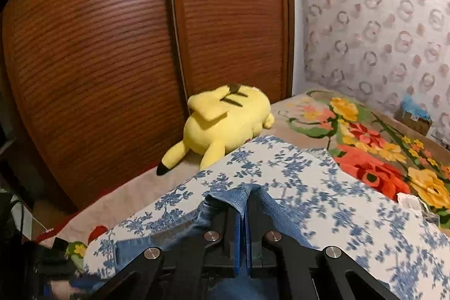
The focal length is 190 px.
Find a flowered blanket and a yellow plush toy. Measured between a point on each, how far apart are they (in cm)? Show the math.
Flowered blanket: pixel (382, 161), depth ≈ 73.8 cm
Yellow plush toy: pixel (227, 121), depth ≈ 61.4 cm
Gap in the image plane ≈ 73.4 cm
Depth gap = 73.8 - 61.4 = 12.4 cm
Total distance = √(gap in the image plane² + depth gap²) = √(73.4² + 12.4²) = 74.4 cm
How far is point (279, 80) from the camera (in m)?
1.113
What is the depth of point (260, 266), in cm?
6.6
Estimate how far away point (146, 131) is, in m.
0.688
